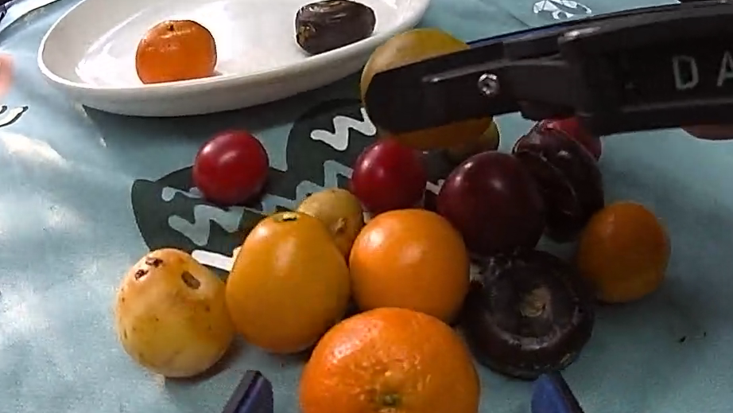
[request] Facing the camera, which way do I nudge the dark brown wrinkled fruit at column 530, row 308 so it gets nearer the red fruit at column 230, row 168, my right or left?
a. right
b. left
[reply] a.
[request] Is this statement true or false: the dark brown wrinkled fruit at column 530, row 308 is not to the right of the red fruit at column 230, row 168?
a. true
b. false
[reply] b.
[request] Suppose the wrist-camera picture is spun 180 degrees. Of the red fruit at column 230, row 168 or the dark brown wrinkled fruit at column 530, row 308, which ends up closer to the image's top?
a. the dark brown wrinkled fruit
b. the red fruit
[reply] a.
